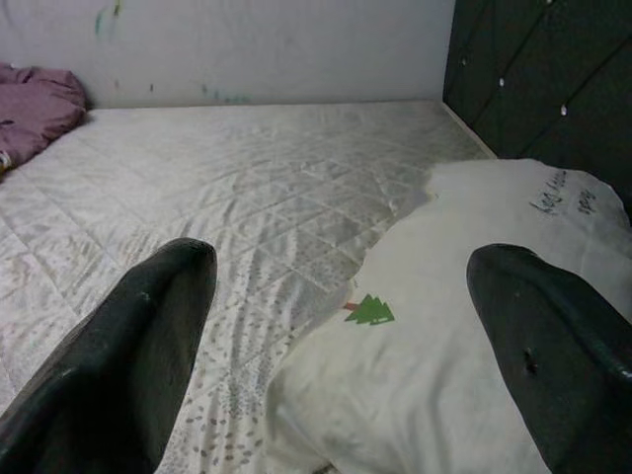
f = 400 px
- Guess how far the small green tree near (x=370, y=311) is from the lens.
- Around 15.9 inches
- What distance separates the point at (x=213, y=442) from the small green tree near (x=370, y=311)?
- Around 8.7 inches
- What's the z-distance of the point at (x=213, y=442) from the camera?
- Around 16.9 inches
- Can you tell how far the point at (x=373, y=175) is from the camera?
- Around 37.3 inches
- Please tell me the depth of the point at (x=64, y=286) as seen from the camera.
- Around 25.3 inches
